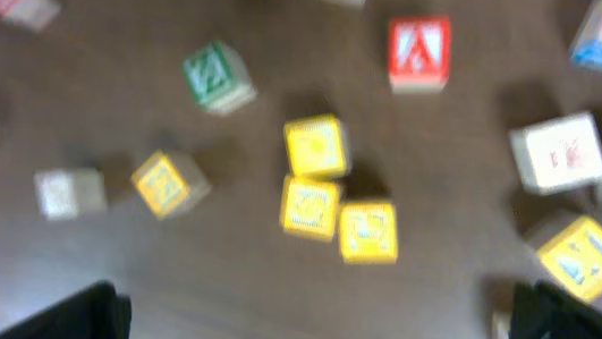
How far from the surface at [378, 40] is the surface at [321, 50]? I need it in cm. ~3.7 cm
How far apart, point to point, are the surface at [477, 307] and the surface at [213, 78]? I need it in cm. ~21.5 cm
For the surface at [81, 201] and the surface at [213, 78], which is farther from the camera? the surface at [81, 201]
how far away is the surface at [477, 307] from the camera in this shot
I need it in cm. ~22.4 cm
